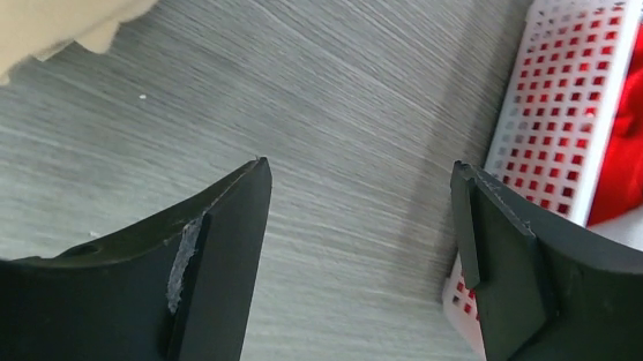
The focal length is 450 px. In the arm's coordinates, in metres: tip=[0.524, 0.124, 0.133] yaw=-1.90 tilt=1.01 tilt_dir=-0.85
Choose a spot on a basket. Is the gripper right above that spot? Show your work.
Basket: at (552, 130)
Going straight down, the gripper lands at: (235, 146)
Offset right in the picture ≈ 0.192 m
Offset up in the picture ≈ 0.005 m
Picture right, in the arm's axes = (cos(yaw), sin(yaw)) = (cos(-1.90), sin(-1.90)) = (-0.323, -0.946)
Picture up, in the arm's axes = (-sin(yaw), cos(yaw)) = (0.946, -0.323)
Move = offset right · picture right + offset up · picture up = 0.192 · (-0.323, -0.946) + 0.005 · (0.946, -0.323) = (-0.057, -0.183) m
Goal = tip + move = (0.524, 0.124) + (-0.057, -0.183) = (0.467, -0.059) m
Length of the move = √((-0.057)² + (-0.183)²) = 0.192 m
Lined up (within 0.02 m)? 0.192 ≥ 0.02, so no
